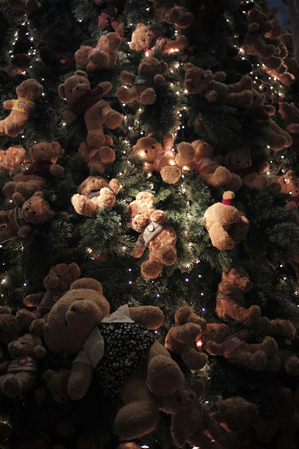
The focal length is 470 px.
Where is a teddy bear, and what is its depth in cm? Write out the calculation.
Position in the image: (114, 353)
Edges: (67, 292), (158, 419)
Size in pixels = √((158 − 67)² + (419 − 292)²) = 156 px
Actual size ≈ 62.0 cm
Distance from the camera = focal length × actual size ÷ size in pixels = 470 × 62.0 ÷ 156 = 186.8 cm
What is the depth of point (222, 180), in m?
2.49
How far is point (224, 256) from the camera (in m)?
2.30
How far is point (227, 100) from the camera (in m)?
2.70
